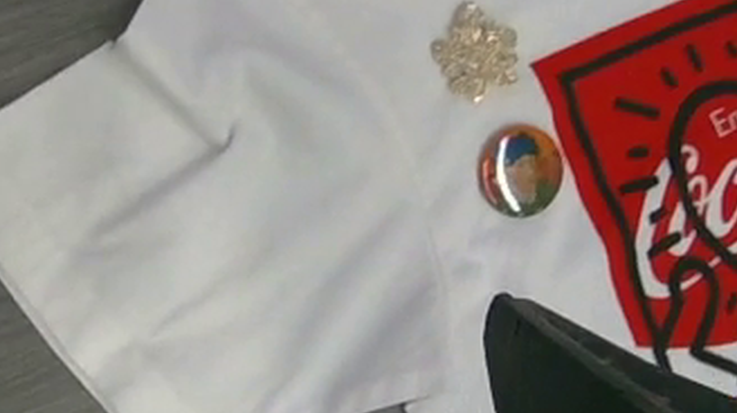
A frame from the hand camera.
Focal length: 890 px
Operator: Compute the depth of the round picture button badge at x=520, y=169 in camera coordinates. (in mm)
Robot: The round picture button badge at x=520, y=169 sits about 417 mm away.
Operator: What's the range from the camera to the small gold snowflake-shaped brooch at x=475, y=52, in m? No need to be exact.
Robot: Looks like 0.41 m.
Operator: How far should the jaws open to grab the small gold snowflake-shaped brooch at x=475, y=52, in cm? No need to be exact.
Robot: 4 cm
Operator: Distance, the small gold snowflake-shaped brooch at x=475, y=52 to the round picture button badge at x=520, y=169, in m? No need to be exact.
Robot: 0.06 m
